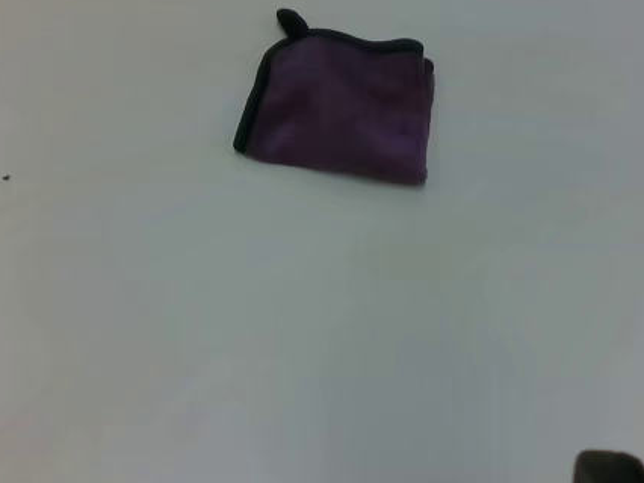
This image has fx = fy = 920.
- Depth ordering question: the spot at (590, 99) in front of the spot at (216, 365) relative to the camera? Reply YES or NO.
- NO
- distance from camera to the spot at (354, 79)? Roughly is fine.
- roughly 61 cm
- The purple rag near (339, 112) vs the spot at (475, 438): is the first one nearer the camera? Reply YES or NO.
- NO
- How much distance separates the camera from the spot at (638, 379)? Roughly is fine.
- roughly 52 cm
- What is the Euclidean distance between the spot at (638, 379) and the purple rag near (339, 112)? Roughly is fine.
- roughly 24 cm
- Depth to the spot at (309, 108), please. Roughly is fine.
- roughly 60 cm
- If I drew a straight line from the spot at (161, 215) to the spot at (590, 99), how long would it be? Roughly is fine.
- roughly 30 cm
- Depth to the spot at (161, 215), please. Roughly is fine.
- roughly 57 cm
